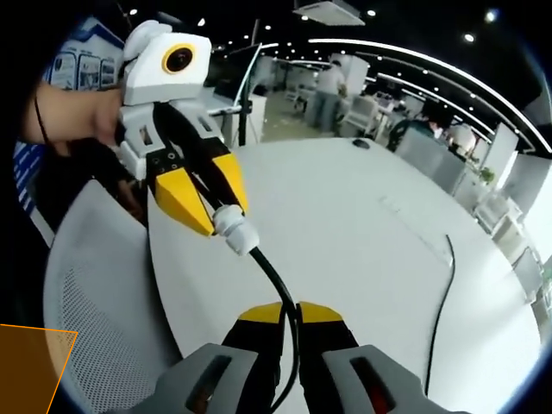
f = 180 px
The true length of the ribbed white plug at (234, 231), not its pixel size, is 3.2 centimetres.
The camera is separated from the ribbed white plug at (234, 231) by 10.3 centimetres.
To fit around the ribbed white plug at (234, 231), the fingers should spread 1.7 centimetres.
